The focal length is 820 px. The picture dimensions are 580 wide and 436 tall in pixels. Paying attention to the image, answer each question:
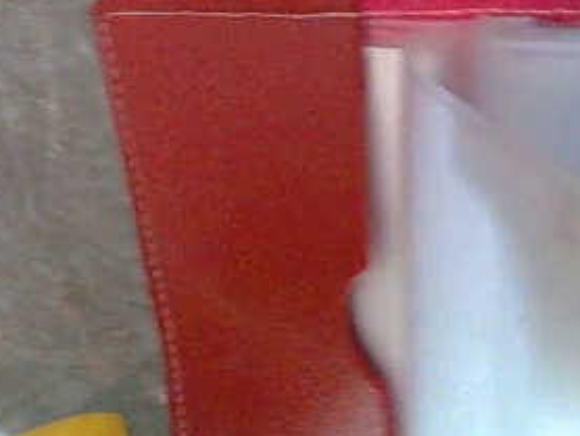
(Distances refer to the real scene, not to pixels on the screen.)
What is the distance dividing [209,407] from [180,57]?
7.4 centimetres

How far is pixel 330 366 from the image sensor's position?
0.463 feet

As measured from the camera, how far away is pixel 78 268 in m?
0.206

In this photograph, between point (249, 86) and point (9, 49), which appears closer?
point (249, 86)

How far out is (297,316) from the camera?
5.59 inches

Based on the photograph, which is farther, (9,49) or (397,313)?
(9,49)

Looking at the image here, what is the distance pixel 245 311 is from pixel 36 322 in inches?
4.06

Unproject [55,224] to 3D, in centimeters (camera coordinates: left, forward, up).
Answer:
(5.9, 20.6, -0.1)

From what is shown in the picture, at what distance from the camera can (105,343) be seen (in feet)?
0.688

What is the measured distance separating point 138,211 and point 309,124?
0.187 ft

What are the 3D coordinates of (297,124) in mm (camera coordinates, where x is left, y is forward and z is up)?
(-1, 126, 15)

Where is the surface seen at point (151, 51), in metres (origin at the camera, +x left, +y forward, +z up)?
(0.025, 0.147, 0.031)

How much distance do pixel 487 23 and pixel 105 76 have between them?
88 mm

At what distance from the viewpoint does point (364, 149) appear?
0.119 m

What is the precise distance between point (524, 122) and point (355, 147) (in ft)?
0.088

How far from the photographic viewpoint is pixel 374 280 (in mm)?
126

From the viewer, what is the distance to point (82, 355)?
0.726ft

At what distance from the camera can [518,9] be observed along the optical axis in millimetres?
101

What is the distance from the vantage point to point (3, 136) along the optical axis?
0.209 m
